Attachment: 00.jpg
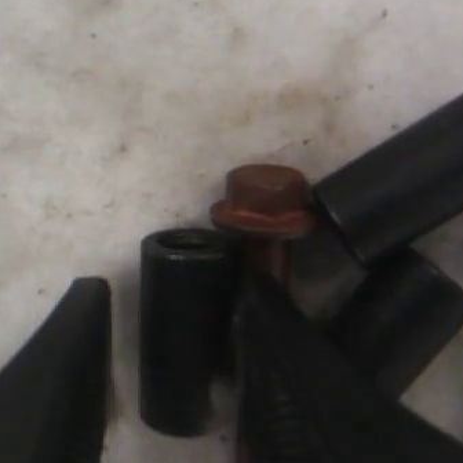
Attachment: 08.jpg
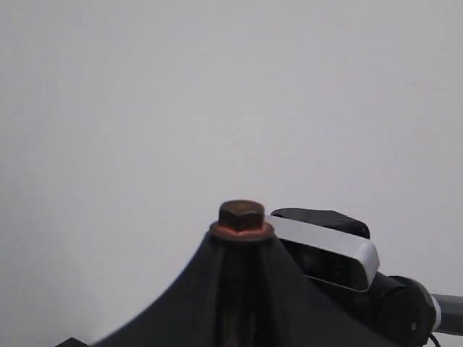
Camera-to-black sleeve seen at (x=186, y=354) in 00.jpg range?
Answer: About 118 mm
